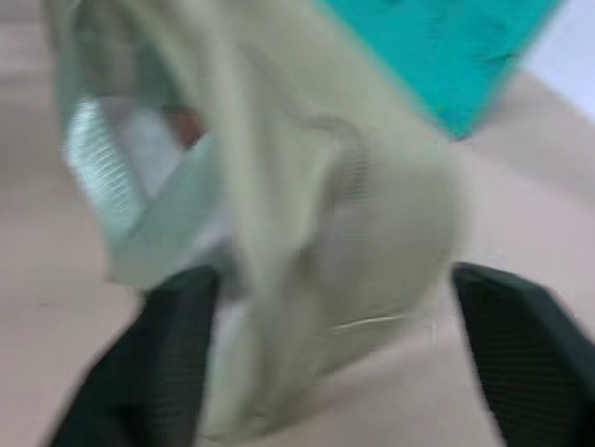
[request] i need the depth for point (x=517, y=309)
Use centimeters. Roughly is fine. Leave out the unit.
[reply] 8
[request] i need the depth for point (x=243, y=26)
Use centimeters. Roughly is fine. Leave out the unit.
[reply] 12
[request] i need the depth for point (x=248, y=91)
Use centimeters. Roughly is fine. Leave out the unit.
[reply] 11
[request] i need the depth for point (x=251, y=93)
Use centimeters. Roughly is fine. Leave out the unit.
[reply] 11
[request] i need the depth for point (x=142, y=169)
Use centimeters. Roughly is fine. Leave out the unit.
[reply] 17
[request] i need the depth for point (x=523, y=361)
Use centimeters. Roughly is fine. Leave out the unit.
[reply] 7
